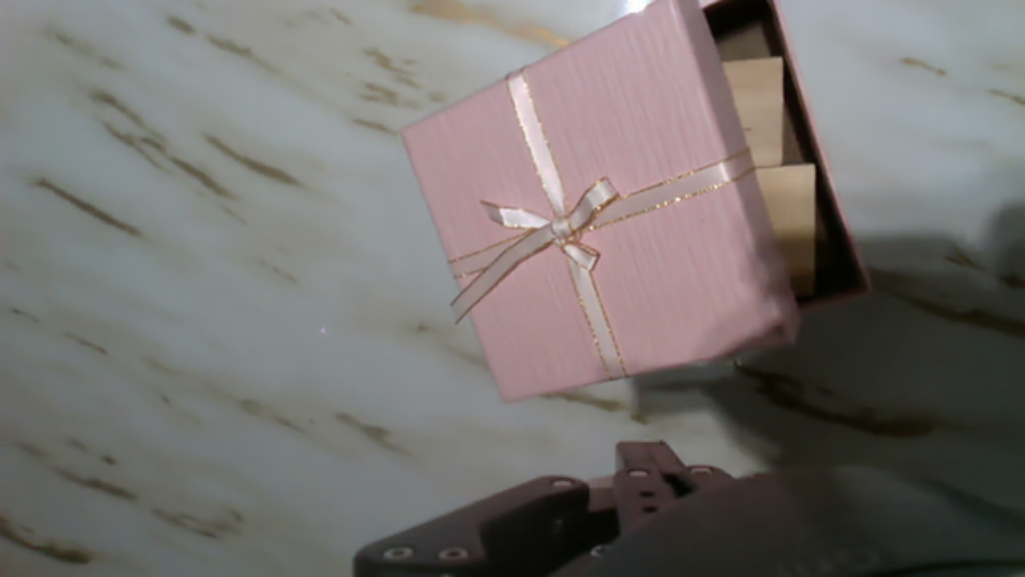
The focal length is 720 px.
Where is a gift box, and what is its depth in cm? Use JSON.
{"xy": [585, 165], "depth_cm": 32.2}
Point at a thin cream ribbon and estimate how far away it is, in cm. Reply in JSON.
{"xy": [606, 207], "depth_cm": 32.2}
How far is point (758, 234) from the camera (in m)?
0.304
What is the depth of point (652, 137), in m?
0.305
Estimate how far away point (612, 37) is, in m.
0.302
